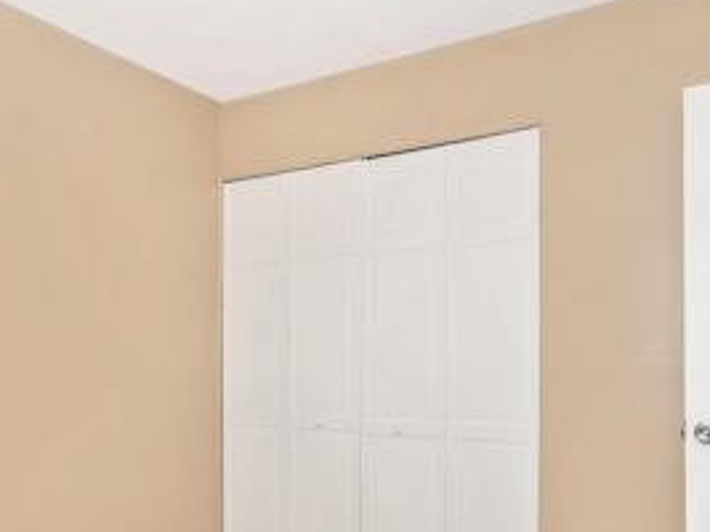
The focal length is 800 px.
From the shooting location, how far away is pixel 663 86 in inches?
123

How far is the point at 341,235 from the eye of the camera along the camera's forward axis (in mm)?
3729

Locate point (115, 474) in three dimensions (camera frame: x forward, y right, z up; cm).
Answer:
(323, -103, -89)

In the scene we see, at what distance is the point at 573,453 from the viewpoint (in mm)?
3070

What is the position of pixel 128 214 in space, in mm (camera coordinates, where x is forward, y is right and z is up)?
(3470, -996, 219)

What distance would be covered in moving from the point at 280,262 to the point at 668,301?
5.54 feet

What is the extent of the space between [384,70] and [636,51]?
1.01 metres

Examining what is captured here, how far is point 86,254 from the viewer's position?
126 inches

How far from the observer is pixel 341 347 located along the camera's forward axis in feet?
12.0

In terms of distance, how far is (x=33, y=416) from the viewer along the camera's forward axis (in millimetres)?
2868

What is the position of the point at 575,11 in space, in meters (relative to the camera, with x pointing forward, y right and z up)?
(3.33, 0.78, 0.90)

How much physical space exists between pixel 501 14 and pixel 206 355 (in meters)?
1.91

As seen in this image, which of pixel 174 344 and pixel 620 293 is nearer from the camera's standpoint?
pixel 620 293

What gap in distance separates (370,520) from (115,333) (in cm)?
139

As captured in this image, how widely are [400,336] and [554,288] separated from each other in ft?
2.18

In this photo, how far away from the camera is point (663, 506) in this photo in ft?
9.49

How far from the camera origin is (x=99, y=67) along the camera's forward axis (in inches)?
133

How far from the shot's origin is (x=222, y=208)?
4.07 m

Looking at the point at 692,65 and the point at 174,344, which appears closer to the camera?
the point at 692,65

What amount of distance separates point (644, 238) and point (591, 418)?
0.66 metres
